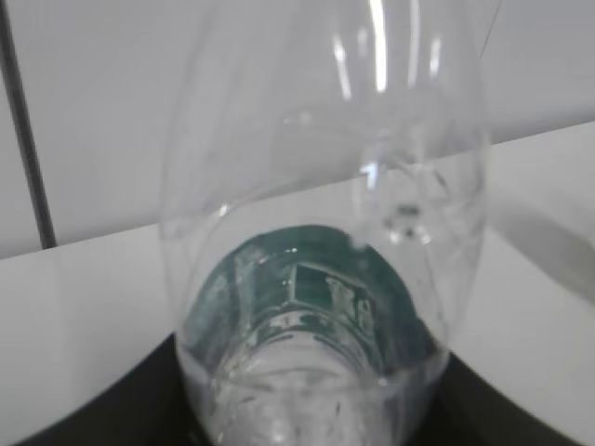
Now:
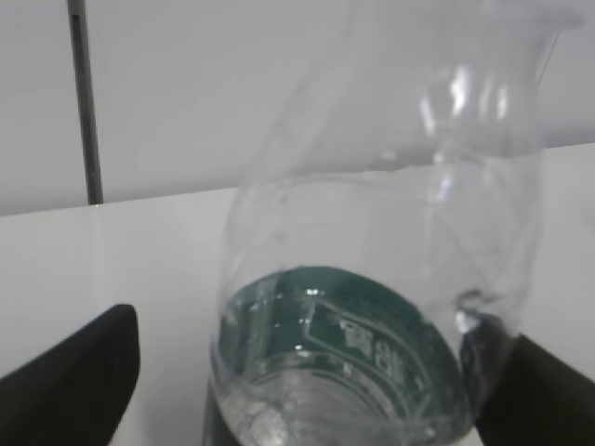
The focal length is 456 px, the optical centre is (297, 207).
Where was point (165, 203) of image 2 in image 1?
[115, 241]
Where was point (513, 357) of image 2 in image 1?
on the gripper
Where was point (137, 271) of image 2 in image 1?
[90, 319]
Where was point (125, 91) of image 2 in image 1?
[68, 148]
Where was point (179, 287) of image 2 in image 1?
[130, 332]
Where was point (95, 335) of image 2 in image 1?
on the gripper
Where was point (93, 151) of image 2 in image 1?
[42, 202]
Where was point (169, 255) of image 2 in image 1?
[120, 298]
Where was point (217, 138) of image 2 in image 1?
[161, 177]
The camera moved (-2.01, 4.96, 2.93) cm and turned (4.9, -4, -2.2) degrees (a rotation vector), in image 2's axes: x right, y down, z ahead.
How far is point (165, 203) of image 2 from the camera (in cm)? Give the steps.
Same point in image 1: (115, 241)
Lens distortion: small
Without the rotation = (115, 241) rotated by (-4.9, 4, 2.2) degrees = (148, 273)
Parallax in y = 273 - 203 = 70 px
Pixels from centre = 273 - 207 = 66 px
Depth = (focal length * move down - pixels from centre * move ahead) / parallax = (456 * 4.96 - 66 * 2.93) / 70 = (2261.76 - 193.38) / 70 = 2068.38 / 70 = 29.5 cm
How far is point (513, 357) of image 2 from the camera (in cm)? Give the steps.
Same point in image 1: it moves with the camera, so can't triangulate
Depth: about 9.6 cm
